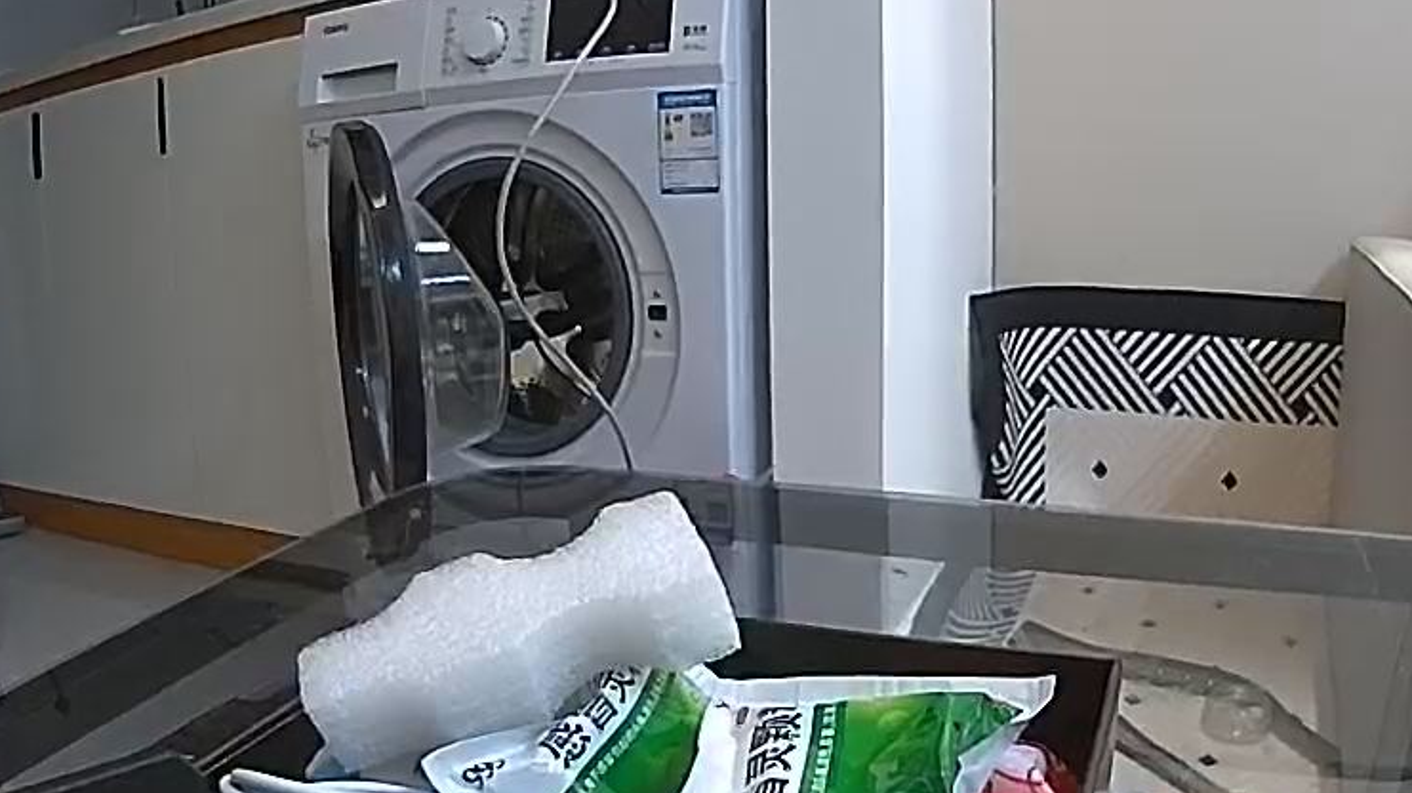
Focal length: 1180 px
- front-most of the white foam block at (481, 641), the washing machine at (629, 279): The white foam block
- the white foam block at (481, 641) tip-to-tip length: 3.6 inches
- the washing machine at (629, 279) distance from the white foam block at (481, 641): 41.3 inches
